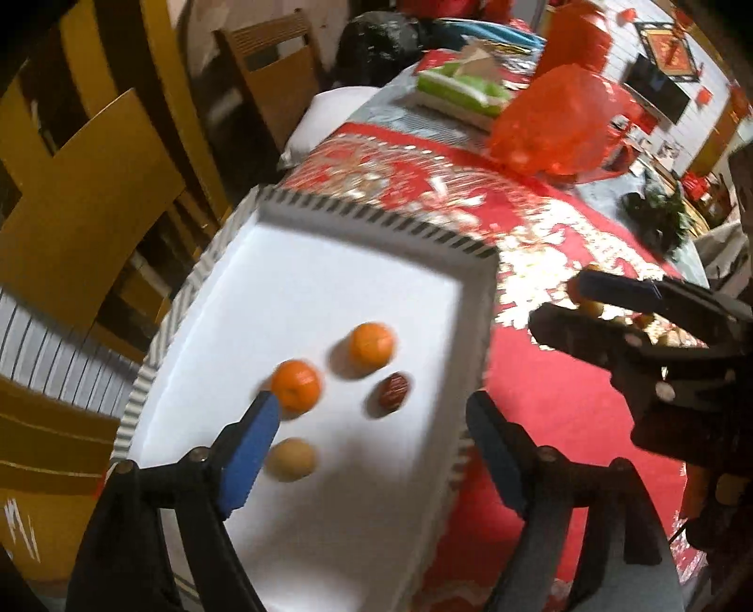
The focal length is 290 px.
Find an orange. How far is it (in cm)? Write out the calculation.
Pixel: (298, 384)
Endpoints: (283, 362), (313, 407)
Span in the image = √((313 − 283)² + (407 − 362)²) = 54 px
Physical span ≈ 3.3 cm
Depth = focal length × physical span ÷ span in the image = 290 × 3.3 ÷ 54 = 17.7 cm
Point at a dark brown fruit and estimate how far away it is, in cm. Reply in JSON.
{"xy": [394, 390], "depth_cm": 18.2}
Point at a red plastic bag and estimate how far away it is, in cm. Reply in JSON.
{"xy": [556, 127], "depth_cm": 24.5}
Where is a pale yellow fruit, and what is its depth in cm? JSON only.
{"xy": [291, 459], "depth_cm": 15.3}
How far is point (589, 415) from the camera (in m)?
0.192
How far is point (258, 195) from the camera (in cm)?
23.2
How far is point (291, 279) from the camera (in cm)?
22.8
